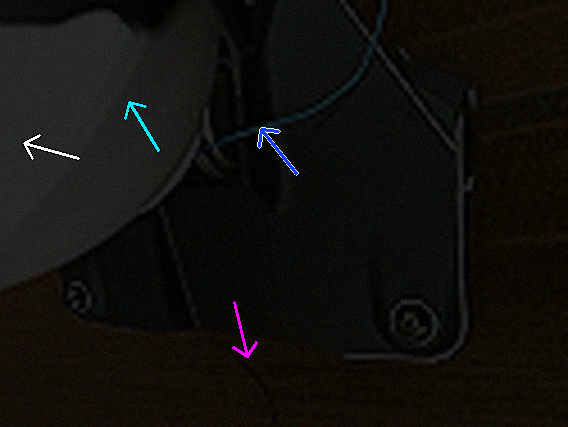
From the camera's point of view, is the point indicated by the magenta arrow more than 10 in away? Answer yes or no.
yes
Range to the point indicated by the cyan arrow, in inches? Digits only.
4.6
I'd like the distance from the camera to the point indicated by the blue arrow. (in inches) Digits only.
17.7
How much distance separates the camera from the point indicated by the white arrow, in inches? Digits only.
4.3
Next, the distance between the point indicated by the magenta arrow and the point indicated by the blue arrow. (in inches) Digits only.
20.3
